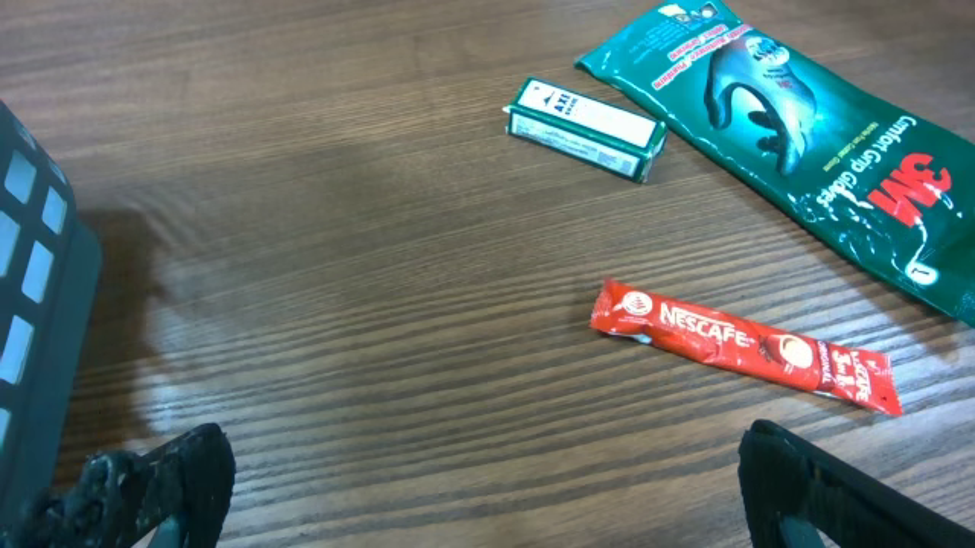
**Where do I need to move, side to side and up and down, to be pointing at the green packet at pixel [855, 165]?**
Needs 22.7 cm to the right and 0.0 cm up to point at the green packet at pixel [855, 165].

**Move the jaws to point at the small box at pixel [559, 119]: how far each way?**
Just 4.3 cm to the right and 2.5 cm up.

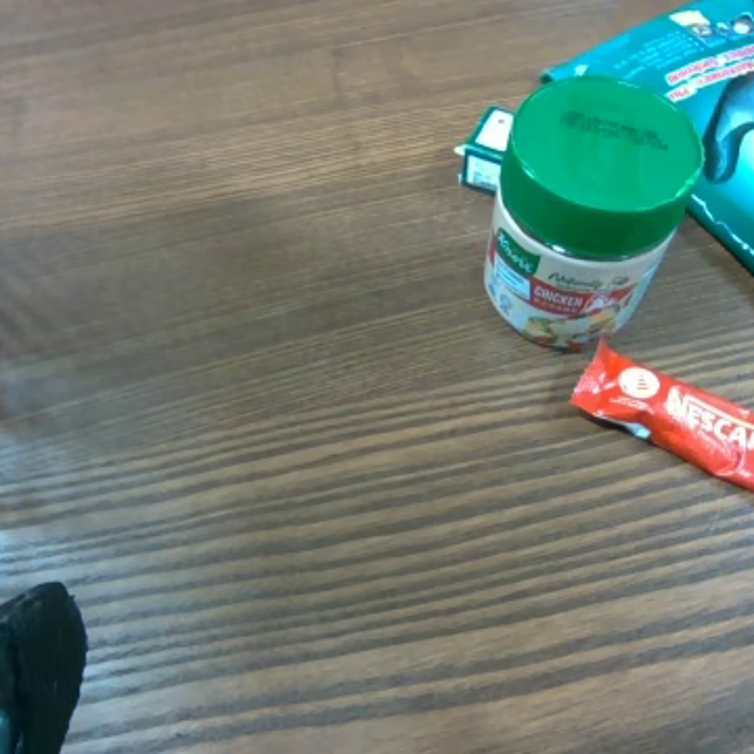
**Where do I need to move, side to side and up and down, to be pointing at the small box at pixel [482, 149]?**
Needs 2.1 cm to the right and 3.0 cm up to point at the small box at pixel [482, 149].

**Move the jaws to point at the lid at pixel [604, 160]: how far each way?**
Just 5.5 cm to the right and 3.9 cm up.

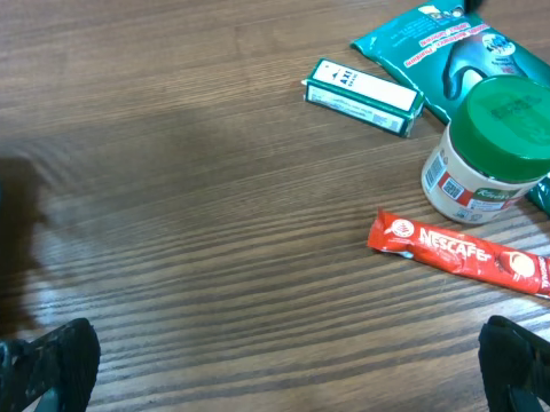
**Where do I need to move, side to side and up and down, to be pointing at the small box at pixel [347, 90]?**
Needs 4.5 cm to the right and 2.4 cm up to point at the small box at pixel [347, 90].

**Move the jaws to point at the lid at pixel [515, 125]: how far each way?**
Just 12.8 cm to the right and 2.1 cm up.

